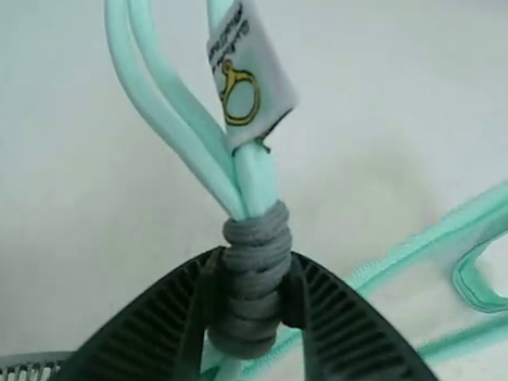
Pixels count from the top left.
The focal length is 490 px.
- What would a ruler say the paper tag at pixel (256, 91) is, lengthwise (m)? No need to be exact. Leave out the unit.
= 0.03
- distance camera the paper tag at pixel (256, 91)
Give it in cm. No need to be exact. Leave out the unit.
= 11
